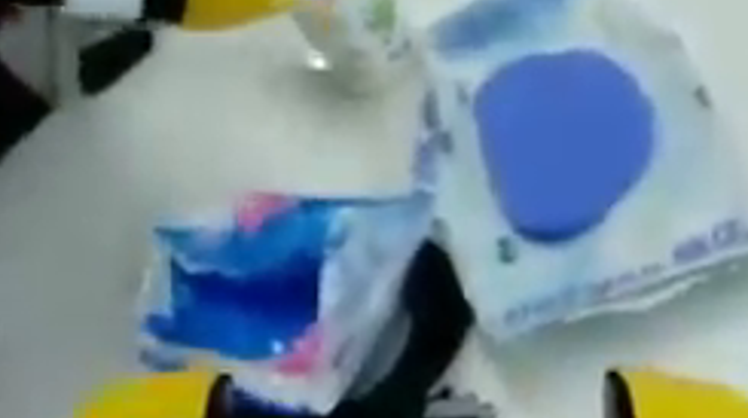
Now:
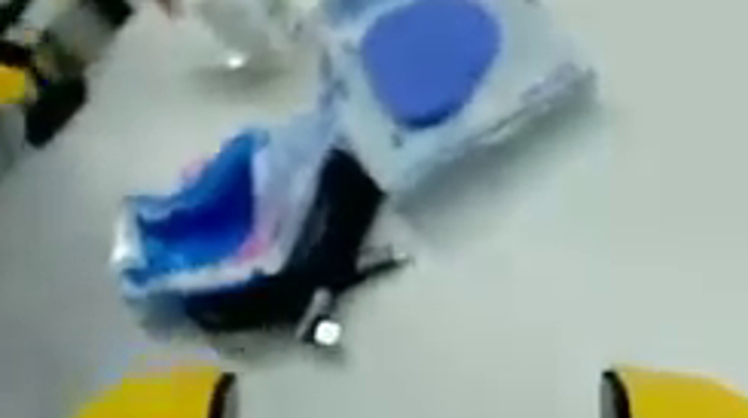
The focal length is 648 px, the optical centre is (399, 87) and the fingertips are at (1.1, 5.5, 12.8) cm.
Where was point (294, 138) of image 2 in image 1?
[378, 234]
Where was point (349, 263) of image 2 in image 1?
[420, 406]
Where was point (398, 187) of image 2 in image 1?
[499, 327]
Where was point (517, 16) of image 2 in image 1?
[682, 116]
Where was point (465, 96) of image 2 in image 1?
[604, 210]
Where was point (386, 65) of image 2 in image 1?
[506, 137]
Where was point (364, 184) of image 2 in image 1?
[456, 301]
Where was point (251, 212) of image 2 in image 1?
[313, 318]
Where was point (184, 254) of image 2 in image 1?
[221, 326]
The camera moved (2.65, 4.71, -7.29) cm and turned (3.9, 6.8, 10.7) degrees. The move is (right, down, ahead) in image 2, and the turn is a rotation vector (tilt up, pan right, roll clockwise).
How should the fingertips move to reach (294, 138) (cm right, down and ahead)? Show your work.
Same point in image 1: (378, 234)
Lens distortion: small
Corrected for the turn = (378, 234) rotated by (-3.9, -6.8, -10.7) degrees = (332, 291)
Parallax in y = 291 - 138 = 153 px
Pixels from centre = 291 - 87 = 204 px
Depth = (focal length · move down - pixels from centre · move ahead) / parallax = (648 · 4.71 - 204 · (-7.29)) / 153 = (3052.08 - (-1487.16)) / 153 = 4539.24 / 153 = 29.7 cm
Right of the camera = (x - centre x) · depth / focal length = (294 - 399) · 29.7 / 648 = -4.8 cm
Down from the camera = (y - centre y) · depth / focal length = (138 - 87) · 29.7 / 648 = 2.3 cm
Offset = (right, down, depth) - fingertips = (-4.8, 2.3, 29.7) - (1.1, 5.5, 12.8) = (-5.9, -3.2, 16.9) cm
Would closing now pinch that exact spot? no
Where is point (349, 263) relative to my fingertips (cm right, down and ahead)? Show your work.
Same point in image 1: (420, 406)
Lens distortion: too large to triangulate
Estimated depth ≈ 27.4 cm
Right of the camera ≈ -2.2 cm
Down from the camera ≈ 7.7 cm
Offset = (right, down, depth) - fingertips = (-2.2, 7.7, 27.4) - (1.1, 5.5, 12.8) = (-3.3, 2.2, 14.6) cm
Would closing now pinch that exact spot? no
